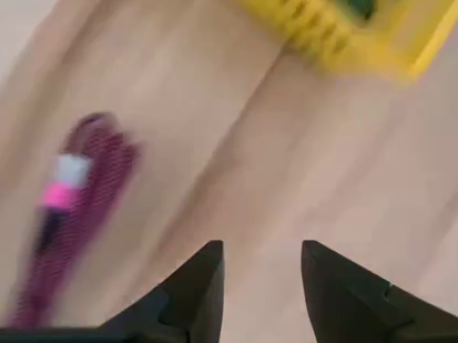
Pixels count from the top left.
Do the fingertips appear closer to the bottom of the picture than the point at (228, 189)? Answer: Yes.
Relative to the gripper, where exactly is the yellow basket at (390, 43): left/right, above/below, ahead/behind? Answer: Go 5.0 cm to the right, 6.3 cm up and 5.0 cm forward.
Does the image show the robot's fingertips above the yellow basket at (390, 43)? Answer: No.
